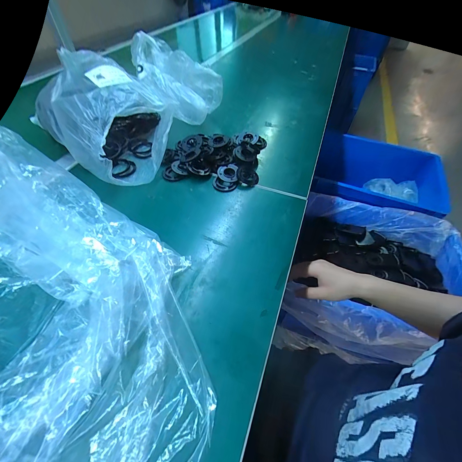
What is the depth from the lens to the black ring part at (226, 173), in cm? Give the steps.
Edge pixels: (216, 173), (236, 173)
Physical size across the view ≈ 3.7 cm
Apparent size = 236 − 216 = 20 px
Focal length ≈ 240 px
Distance from the camera = focal length × physical size ÷ apparent size = 240 × 3.7 ÷ 20 = 44.4 cm
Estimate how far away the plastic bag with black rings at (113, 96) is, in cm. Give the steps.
Edge pixels: (182, 50), (81, 166)
Physical size across the view ≈ 31.3 cm
Apparent size = √((182 − 81)² + (166 − 50)²) = 154 px
Distance from the camera = focal length × physical size ÷ apparent size = 240 × 31.3 ÷ 154 = 48.8 cm
